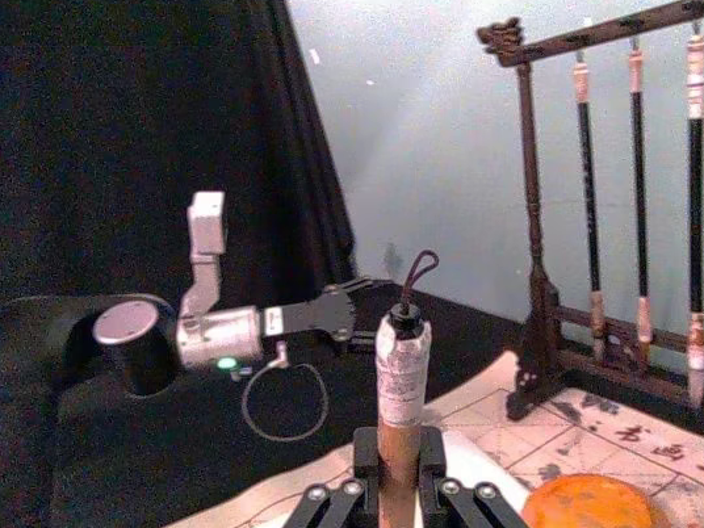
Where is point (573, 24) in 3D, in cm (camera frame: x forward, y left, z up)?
(52.3, -22.7, 24.6)

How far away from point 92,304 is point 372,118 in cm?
56.5

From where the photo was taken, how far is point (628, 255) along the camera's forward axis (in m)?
0.544

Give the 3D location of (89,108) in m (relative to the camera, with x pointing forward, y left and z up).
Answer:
(0.935, 0.462, 0.275)

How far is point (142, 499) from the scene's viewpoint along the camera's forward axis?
517 millimetres

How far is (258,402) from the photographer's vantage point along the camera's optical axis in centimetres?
67.0

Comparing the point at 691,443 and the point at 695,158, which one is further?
the point at 691,443

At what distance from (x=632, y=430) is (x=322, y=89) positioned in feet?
2.714

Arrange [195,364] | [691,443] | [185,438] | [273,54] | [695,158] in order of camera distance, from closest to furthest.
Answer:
[695,158] → [691,443] → [195,364] → [185,438] → [273,54]

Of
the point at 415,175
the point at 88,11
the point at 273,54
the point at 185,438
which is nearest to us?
the point at 185,438

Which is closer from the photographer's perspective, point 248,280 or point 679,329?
point 679,329

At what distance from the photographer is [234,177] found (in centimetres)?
105.0

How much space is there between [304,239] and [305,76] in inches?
13.09

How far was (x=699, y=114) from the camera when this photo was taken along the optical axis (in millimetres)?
321

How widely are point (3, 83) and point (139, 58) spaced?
0.723 ft

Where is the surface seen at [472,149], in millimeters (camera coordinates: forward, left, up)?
(715, -167, 159)

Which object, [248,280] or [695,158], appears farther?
[248,280]

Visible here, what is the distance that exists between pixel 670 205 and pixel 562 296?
0.188m

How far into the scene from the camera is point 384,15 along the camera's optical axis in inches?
31.27

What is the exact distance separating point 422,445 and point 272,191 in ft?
3.211

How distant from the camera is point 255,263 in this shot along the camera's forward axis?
1084 millimetres

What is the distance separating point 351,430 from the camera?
56.2 centimetres

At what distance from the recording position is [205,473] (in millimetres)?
540
